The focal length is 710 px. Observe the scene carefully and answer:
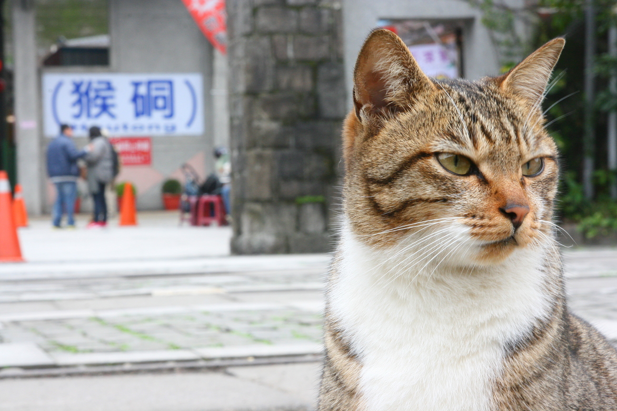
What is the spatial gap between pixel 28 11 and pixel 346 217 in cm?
2141

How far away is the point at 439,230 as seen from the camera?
211 centimetres

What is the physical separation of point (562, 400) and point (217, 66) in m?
21.6

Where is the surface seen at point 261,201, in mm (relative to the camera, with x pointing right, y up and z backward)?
(-652, 50, -9852)

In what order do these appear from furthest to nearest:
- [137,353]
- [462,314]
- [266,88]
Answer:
[266,88] > [137,353] > [462,314]

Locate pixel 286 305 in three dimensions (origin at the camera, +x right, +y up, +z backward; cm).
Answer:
(-18, -83, -586)

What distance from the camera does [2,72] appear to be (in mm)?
21594

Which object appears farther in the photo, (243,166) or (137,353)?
(243,166)

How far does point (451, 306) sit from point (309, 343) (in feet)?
8.25

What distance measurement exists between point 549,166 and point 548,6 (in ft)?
31.9

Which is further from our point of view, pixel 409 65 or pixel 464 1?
pixel 464 1

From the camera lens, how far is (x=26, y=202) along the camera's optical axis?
2097 cm

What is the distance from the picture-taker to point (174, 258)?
379 inches

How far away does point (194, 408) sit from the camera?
133 inches

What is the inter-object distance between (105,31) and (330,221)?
15114 mm

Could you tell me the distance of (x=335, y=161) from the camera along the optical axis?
33.1 ft

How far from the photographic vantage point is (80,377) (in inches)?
154

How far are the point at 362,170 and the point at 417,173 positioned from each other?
8.7 inches

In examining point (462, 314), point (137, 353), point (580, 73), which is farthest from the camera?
point (580, 73)

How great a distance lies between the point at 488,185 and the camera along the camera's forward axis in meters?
2.12

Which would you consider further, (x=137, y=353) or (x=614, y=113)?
(x=614, y=113)

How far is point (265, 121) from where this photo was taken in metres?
9.78

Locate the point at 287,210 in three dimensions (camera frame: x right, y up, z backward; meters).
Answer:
(-0.30, -0.07, -9.91)
